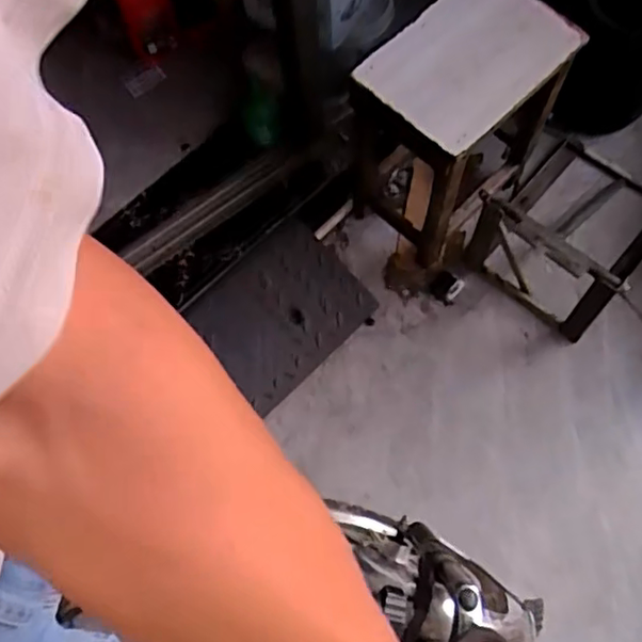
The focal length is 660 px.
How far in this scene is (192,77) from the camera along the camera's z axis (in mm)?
1465

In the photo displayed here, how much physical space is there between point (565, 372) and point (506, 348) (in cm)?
12.1

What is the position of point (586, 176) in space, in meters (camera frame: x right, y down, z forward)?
(0.562, -0.307, 1.416)

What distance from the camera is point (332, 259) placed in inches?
54.07

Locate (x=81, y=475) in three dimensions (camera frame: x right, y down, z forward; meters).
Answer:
(-0.066, 0.042, 0.180)

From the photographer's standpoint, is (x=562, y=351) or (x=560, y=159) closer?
(x=562, y=351)

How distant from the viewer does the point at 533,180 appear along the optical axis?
1390 mm

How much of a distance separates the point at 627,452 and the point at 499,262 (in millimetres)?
434

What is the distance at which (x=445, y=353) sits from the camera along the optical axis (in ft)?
4.28

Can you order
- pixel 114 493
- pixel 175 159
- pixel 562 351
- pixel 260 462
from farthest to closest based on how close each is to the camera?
pixel 175 159 > pixel 562 351 > pixel 260 462 > pixel 114 493

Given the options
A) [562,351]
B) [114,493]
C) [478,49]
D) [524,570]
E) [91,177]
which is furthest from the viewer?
[562,351]

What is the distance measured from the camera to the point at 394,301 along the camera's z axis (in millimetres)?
1345

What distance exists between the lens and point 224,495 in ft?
0.65

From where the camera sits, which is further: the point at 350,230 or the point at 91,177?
the point at 350,230

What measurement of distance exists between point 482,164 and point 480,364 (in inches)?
17.20

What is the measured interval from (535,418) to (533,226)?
370 mm

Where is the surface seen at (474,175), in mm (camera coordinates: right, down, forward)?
(327, -312, 1422)

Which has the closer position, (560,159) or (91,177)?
(91,177)

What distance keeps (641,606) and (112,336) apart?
3.978 ft

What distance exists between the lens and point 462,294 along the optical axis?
1.33 m

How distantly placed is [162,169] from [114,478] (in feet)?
4.35

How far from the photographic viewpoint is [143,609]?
0.675 ft

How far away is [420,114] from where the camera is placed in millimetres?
1011
